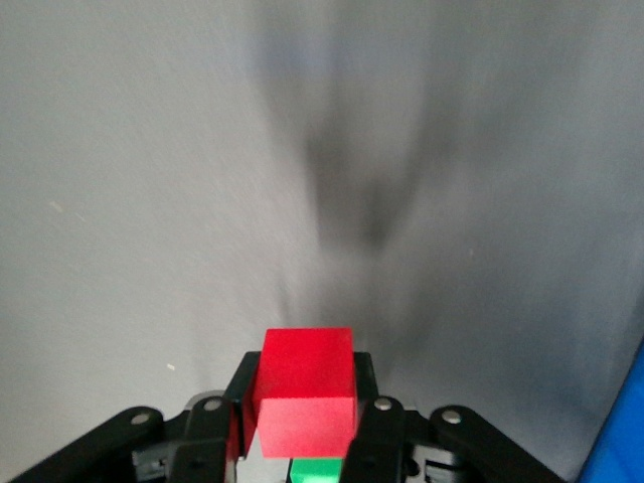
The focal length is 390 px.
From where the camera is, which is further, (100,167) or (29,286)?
(29,286)

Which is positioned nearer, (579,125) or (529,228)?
(579,125)

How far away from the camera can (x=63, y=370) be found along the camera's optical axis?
0.28 metres

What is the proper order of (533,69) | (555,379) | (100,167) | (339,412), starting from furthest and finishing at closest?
1. (555,379)
2. (100,167)
3. (533,69)
4. (339,412)

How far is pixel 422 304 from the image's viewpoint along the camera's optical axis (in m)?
0.24

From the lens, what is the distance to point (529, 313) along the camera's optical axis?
0.788 feet

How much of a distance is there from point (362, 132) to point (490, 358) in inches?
6.96

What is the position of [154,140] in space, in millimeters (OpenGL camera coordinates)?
(-84, 51, -191)

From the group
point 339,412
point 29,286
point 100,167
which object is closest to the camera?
point 339,412

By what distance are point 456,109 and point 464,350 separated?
157 millimetres

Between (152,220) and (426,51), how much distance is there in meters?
0.16

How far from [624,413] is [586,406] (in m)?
0.02

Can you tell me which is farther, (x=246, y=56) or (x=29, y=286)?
(x=29, y=286)

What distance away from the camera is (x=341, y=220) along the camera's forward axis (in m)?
0.21

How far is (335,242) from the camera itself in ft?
0.71

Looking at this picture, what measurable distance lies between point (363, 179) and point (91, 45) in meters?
0.14

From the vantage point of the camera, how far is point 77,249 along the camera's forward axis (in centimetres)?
22.4

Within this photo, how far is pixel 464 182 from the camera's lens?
0.650ft

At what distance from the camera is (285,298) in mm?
238

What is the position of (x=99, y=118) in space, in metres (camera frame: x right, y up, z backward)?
(-0.109, 0.060, -0.186)

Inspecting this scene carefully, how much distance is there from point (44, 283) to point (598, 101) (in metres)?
0.32

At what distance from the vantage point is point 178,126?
187 mm

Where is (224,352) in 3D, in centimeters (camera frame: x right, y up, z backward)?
(-6.8, -7.4, -26.3)
